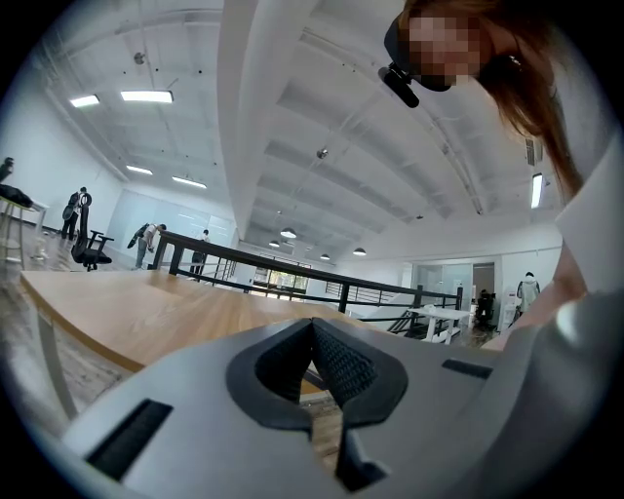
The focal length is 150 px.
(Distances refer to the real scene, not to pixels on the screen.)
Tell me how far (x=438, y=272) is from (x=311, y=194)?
6.061 m

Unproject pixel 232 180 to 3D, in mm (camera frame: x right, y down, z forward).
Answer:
(-1352, -1138, 2223)

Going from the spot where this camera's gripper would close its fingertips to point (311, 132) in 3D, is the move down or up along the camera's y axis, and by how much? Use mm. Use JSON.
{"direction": "up", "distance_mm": 2464}

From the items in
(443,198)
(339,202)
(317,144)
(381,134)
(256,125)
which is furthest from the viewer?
(339,202)

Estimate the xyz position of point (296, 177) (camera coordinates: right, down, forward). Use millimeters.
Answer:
(-449, -2091, 4184)

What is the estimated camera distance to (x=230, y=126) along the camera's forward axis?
113.7cm

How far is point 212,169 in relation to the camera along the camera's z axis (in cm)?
409.4

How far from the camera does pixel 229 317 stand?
0.436 m

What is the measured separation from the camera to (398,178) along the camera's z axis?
3.353 m

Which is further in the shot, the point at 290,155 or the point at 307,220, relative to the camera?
the point at 307,220

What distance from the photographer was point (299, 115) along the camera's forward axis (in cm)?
219.8

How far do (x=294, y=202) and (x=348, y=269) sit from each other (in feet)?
12.708

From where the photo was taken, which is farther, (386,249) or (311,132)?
(386,249)

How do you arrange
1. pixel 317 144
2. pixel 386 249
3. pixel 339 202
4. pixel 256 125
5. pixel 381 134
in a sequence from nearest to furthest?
pixel 256 125, pixel 381 134, pixel 317 144, pixel 339 202, pixel 386 249

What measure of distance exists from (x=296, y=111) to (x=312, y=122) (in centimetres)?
38.7

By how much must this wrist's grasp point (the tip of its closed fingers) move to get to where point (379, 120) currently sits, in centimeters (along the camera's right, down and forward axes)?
(121.0, -233.8, 191.7)

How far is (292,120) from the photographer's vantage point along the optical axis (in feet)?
7.834

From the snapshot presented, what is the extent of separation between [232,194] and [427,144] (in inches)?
157.67

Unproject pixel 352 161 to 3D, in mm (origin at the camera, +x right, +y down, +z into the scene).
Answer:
(985, -2093, 3225)

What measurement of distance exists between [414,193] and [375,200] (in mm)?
1218

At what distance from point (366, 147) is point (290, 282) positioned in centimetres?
502.2

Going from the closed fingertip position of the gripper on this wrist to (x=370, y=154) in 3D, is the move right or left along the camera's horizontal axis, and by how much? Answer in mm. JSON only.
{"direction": "right", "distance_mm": 1237}

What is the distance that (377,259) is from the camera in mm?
6219

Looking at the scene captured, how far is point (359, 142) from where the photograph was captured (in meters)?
2.588

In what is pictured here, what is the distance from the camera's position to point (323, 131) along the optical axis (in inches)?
100.52

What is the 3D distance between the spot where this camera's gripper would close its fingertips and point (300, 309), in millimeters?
805

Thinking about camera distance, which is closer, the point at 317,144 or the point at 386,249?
the point at 317,144
